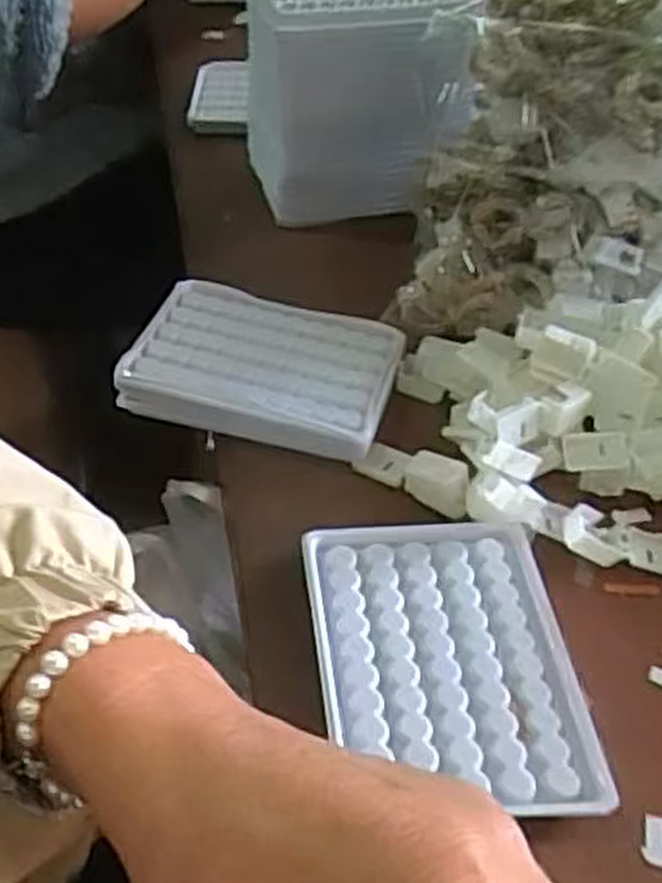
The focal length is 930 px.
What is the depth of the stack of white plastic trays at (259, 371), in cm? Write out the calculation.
Edge pixels: (133, 343), (387, 404)
True span: about 13.7 cm
Span in the image = sqrt((387 - 133)^2 + (404 - 343)^2) = 261 px
Distance = focal length * true span / span in the image = 930 * 13.7 / 261 = 48.8 cm
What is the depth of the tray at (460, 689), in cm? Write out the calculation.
Edge pixels: (303, 538), (617, 807)
True span: about 16.3 cm
Span in the image = sqrt((617 - 303)^2 + (807 - 538)^2) = 413 px
Distance = focal length * true span / span in the image = 930 * 16.3 / 413 = 36.7 cm
